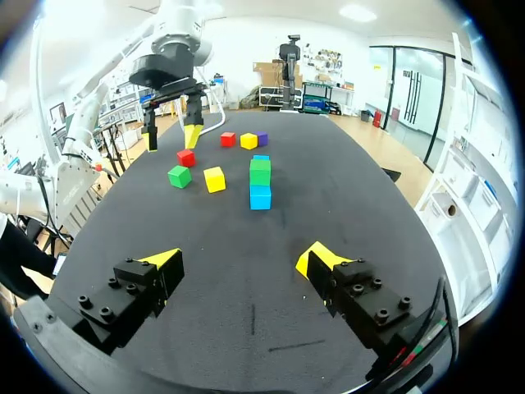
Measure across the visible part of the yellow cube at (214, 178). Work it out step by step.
Actual span ~ 4.3 cm
Opposite edges: (212, 167), (218, 191)
Span in pixels = sqrt((218 - 212)**2 + (191 - 167)**2) = 25 px
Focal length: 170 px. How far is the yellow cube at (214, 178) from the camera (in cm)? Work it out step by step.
Distance = focal length * actual span / span in pixels = 170 * 4.3 / 25 = 29.2 cm
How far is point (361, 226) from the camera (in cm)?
22.9
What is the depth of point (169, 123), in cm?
330.9
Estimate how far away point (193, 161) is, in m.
0.366
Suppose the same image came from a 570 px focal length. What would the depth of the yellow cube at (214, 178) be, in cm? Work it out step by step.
Distance = focal length * actual span / span in pixels = 570 * 4.3 / 25 = 98.0 cm
